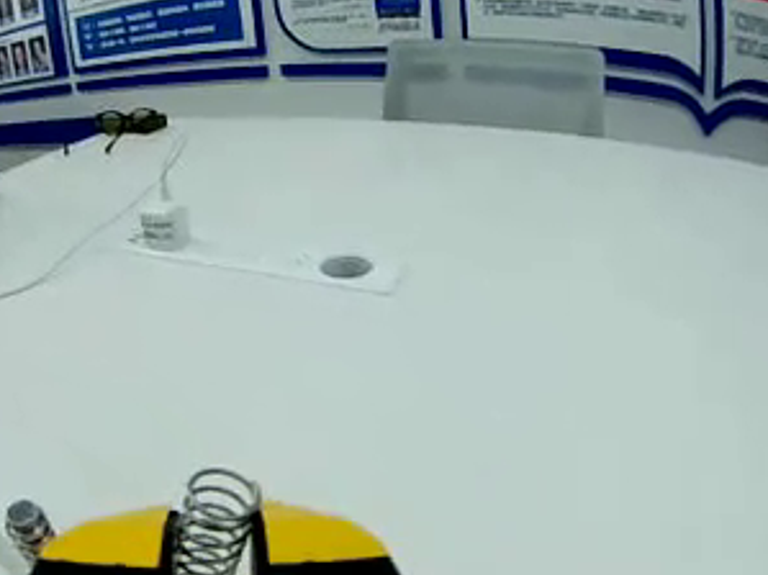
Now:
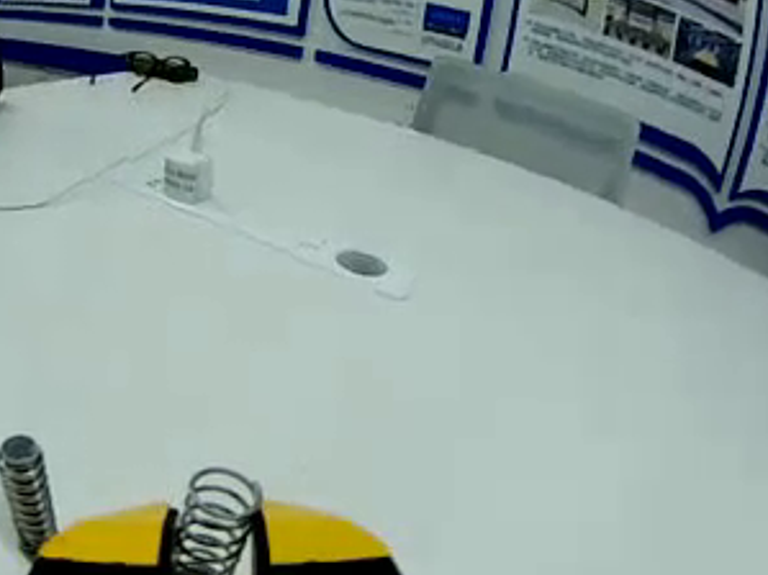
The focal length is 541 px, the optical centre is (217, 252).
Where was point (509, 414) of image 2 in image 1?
[514, 379]
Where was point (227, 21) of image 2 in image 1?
[188, 59]
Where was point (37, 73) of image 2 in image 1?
[14, 154]
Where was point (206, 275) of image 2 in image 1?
[196, 316]
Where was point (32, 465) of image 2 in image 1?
[35, 525]
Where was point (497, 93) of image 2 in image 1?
[462, 61]
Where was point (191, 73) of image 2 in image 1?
[159, 120]
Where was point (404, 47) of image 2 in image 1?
[364, 40]
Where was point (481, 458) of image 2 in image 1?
[489, 429]
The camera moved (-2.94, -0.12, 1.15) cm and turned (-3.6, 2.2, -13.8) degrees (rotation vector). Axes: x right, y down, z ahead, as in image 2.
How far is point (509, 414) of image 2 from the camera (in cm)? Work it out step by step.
In image 1: (514, 379)
Lens distortion: too large to triangulate
Estimated depth: about 26.8 cm
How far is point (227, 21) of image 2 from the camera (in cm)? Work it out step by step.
In image 1: (188, 59)
Lens distortion: too large to triangulate
Estimated depth: about 238.8 cm
